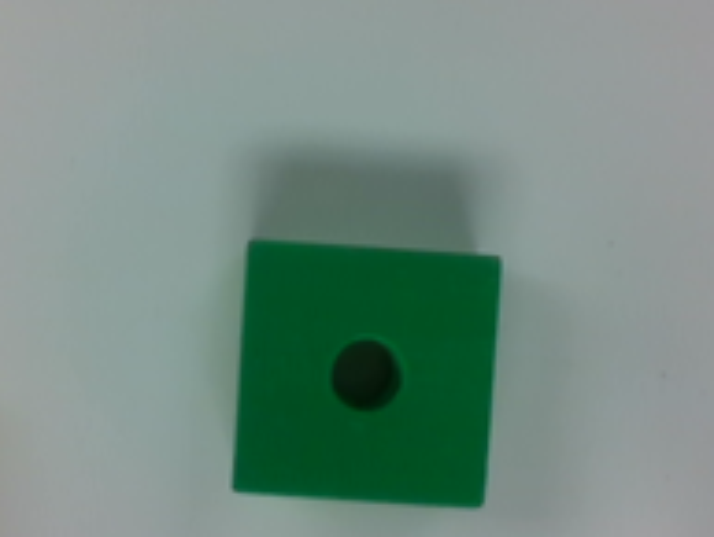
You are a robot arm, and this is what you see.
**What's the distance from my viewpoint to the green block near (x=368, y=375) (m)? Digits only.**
0.288

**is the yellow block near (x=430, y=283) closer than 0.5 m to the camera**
no yellow block in view

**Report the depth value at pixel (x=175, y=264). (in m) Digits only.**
0.292

